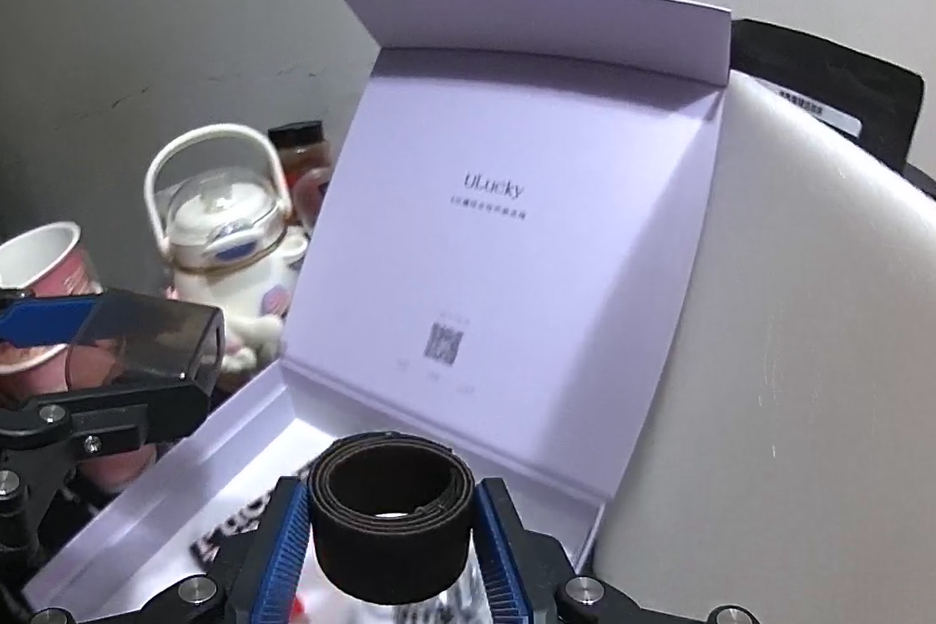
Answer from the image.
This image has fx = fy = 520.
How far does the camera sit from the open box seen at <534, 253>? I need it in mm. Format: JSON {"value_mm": 252}
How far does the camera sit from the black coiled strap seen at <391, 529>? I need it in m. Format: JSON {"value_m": 0.10}
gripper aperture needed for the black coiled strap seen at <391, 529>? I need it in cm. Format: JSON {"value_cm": 4}
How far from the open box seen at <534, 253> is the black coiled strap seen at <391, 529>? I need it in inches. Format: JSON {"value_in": 7}
